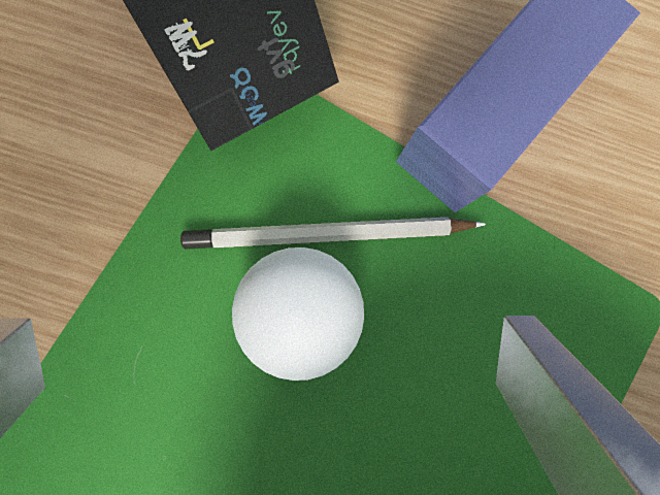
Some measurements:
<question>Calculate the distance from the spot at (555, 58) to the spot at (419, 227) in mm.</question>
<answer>approximately 93 millimeters</answer>
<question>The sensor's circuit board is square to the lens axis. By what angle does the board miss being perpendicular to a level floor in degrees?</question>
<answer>approximately 83 degrees</answer>
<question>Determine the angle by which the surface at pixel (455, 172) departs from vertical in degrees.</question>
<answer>approximately 0 degrees</answer>
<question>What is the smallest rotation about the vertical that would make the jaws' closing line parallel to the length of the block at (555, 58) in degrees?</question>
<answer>approximately 49 degrees</answer>
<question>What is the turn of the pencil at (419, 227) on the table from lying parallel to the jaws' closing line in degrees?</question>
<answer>approximately 3 degrees</answer>
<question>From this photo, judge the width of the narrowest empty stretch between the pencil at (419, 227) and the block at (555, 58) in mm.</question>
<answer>approximately 4 millimeters</answer>
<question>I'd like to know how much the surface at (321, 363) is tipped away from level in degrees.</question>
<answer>approximately 52 degrees</answer>
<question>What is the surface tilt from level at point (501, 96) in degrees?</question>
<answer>approximately 0 degrees</answer>
